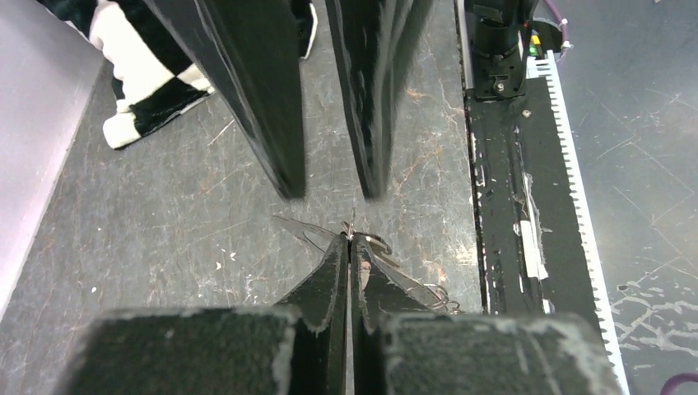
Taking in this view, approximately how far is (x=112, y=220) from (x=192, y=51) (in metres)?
0.60

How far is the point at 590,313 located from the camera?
1.261 feet

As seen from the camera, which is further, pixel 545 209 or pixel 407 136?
pixel 407 136

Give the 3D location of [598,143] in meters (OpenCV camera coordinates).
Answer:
(0.316, -0.071, 0.456)

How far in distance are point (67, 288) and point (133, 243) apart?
0.12 meters

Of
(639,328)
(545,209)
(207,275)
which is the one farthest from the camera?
(207,275)

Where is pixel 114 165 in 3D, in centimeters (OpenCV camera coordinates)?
(-41.6, -5.7, 61.0)

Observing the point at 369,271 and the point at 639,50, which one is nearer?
the point at 369,271

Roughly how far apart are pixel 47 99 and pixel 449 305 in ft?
2.53

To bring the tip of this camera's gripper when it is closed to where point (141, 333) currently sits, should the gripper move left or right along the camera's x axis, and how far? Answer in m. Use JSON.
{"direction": "left", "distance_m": 0.017}

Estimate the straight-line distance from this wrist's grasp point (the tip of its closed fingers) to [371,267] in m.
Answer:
0.04

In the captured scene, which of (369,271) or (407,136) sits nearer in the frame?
(369,271)

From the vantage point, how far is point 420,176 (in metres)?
0.49

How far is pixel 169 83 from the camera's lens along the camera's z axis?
1.885ft

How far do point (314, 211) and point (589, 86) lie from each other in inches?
16.58

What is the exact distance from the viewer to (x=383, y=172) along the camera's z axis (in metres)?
0.10

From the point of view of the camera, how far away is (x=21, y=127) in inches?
23.67

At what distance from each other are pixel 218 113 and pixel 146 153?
140 mm

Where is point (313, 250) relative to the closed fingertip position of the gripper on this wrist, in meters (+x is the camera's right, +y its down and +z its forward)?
(-0.054, 0.051, 0.330)

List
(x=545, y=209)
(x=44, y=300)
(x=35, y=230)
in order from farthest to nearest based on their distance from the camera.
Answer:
(x=35, y=230), (x=44, y=300), (x=545, y=209)

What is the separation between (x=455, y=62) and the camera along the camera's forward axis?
553 millimetres

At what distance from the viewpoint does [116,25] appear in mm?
527

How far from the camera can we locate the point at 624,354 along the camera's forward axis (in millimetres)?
365

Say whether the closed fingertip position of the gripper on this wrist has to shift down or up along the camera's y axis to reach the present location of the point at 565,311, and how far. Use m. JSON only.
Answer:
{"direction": "down", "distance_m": 0.106}

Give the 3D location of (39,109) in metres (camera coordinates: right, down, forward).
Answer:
(-0.562, -0.159, 0.630)

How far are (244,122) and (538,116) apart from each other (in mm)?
491

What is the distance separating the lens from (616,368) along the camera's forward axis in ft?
1.19
